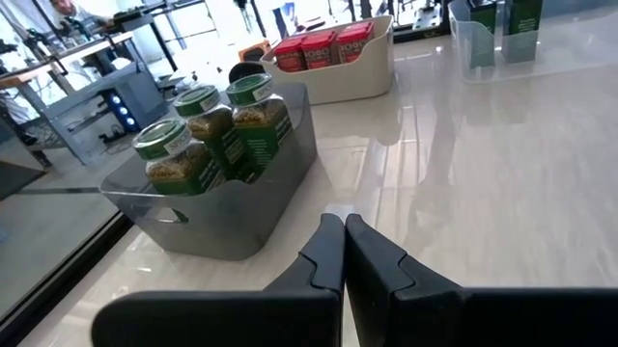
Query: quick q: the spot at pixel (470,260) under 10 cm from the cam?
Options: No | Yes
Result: No
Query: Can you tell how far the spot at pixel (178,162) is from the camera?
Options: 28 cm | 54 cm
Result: 28 cm
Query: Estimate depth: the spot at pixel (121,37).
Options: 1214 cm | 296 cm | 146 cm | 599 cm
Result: 296 cm
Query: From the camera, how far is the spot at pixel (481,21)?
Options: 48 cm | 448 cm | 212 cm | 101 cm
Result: 48 cm
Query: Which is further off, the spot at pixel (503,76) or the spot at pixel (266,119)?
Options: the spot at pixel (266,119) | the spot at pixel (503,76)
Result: the spot at pixel (503,76)
